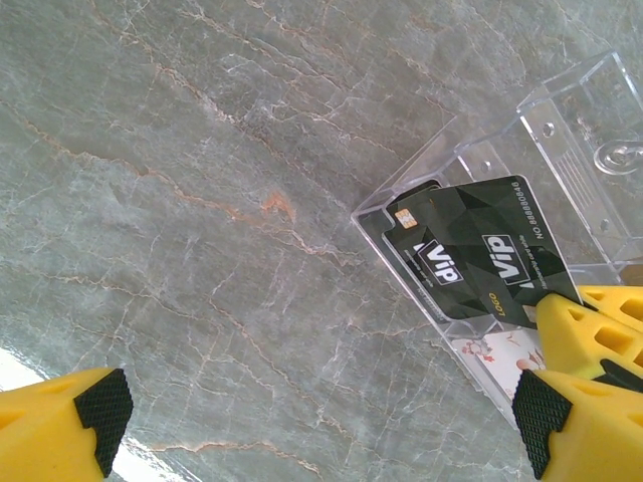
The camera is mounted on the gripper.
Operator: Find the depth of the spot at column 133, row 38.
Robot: 7.6 inches
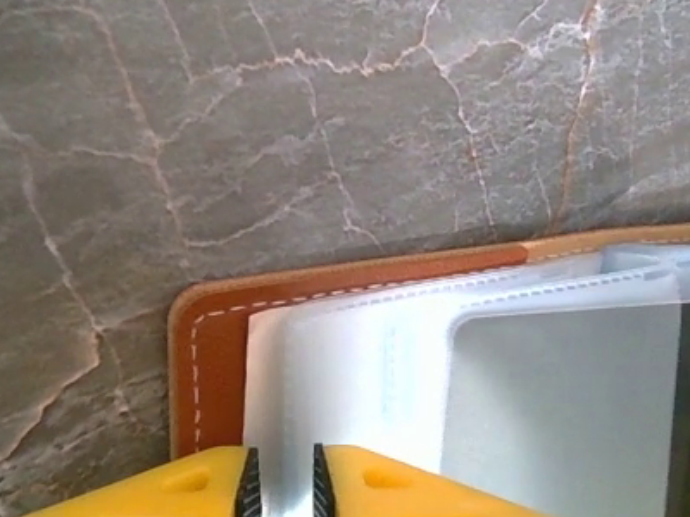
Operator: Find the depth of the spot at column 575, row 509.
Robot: 5.5 inches
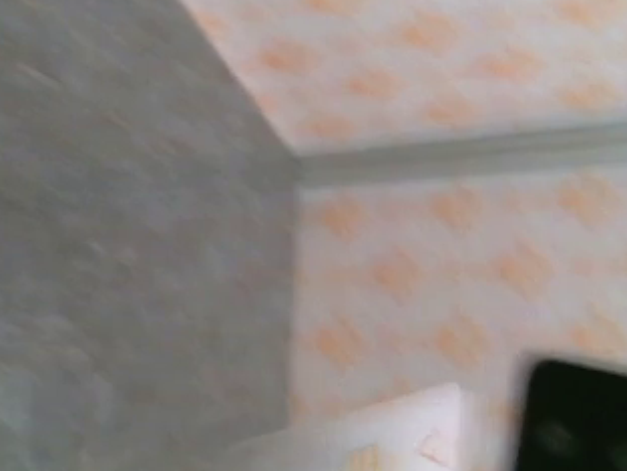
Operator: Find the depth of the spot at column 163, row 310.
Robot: 21.3 inches
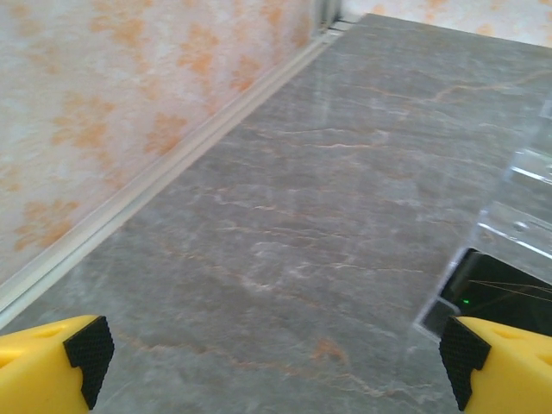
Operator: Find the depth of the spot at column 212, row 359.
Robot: 7.4 inches
